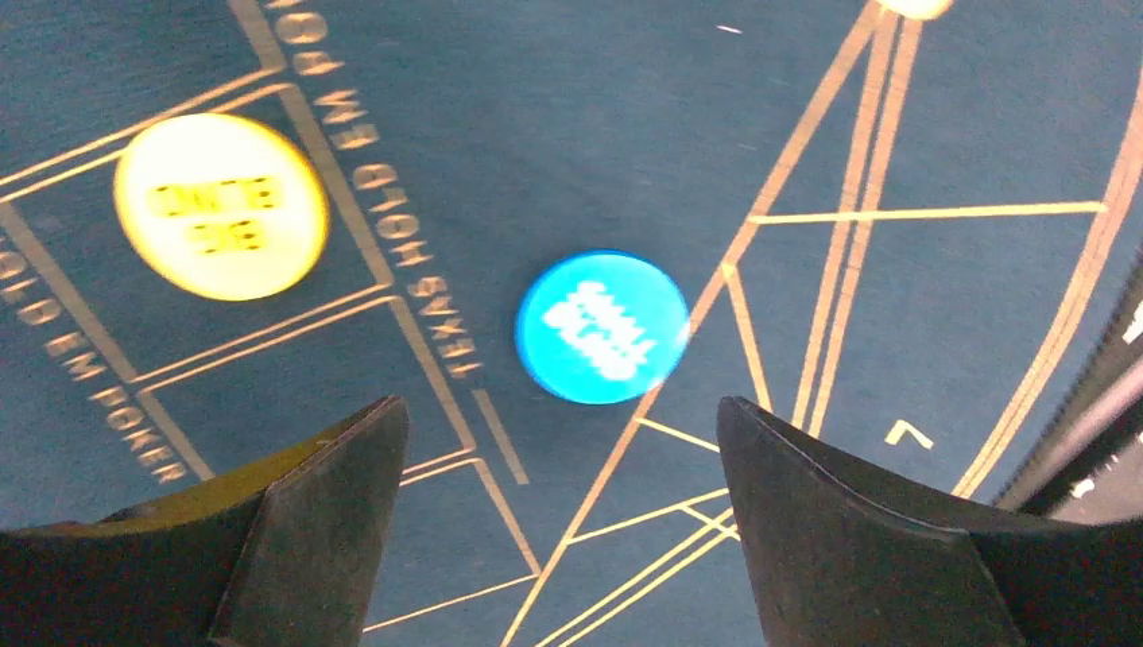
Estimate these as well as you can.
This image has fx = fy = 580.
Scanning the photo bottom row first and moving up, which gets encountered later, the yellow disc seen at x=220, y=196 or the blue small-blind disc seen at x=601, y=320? the yellow disc
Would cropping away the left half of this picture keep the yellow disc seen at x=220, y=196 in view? no
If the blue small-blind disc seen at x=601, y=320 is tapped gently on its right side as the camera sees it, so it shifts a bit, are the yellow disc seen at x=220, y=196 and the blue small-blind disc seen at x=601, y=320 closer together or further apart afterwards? closer together
